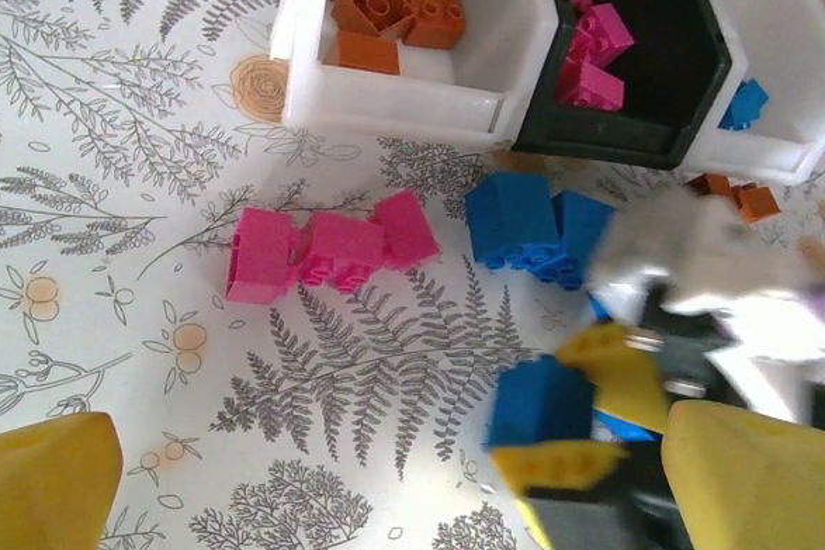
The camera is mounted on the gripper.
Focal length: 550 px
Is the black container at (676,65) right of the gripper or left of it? That's right.
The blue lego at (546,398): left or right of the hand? Right, no doubt.
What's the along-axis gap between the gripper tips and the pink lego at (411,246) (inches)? 5.7 in in the pointing direction.
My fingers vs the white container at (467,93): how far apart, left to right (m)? About 0.040 m to the right.
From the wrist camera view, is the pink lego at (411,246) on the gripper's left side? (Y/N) N.
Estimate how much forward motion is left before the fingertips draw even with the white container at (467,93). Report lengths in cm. 19.8 cm or so.
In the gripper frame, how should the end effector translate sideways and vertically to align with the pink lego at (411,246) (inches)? You'd move 0.4 in to the right and 1.5 in down.
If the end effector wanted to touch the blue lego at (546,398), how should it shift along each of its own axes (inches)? Measured from the fingertips in the gripper's own frame, the blue lego at (546,398) lies 2.6 in to the right, 3.5 in down and 4.1 in forward.
